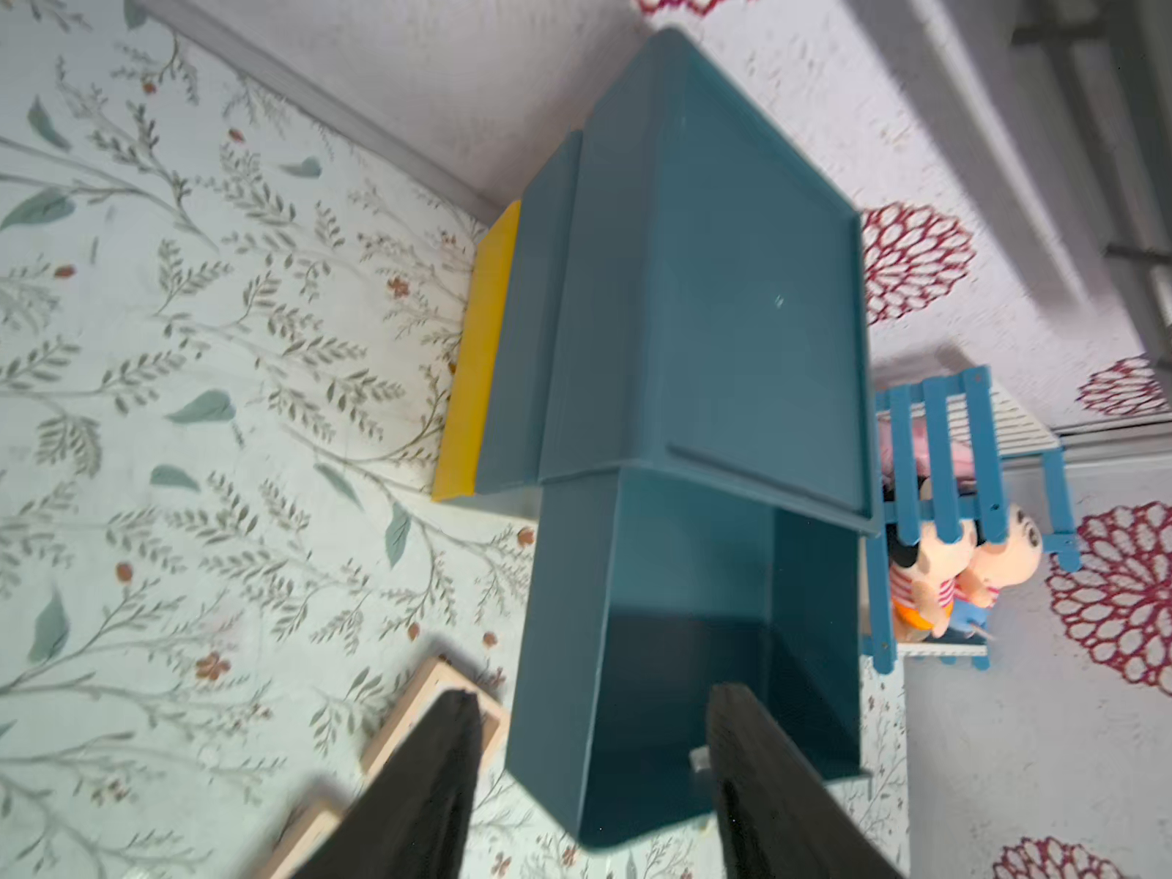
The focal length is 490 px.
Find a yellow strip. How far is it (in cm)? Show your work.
Pixel: (467, 413)
Edges: (452, 497), (499, 217)
Size in the image = √((499 - 452)² + (497 - 217)²) = 284 px
Physical size ≈ 19.4 cm
Distance from the camera = focal length × physical size / size in the image = 490 × 19.4 / 284 = 33.5 cm
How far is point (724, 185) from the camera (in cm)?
24.3
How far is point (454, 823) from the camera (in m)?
0.079
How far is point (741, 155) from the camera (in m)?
0.256
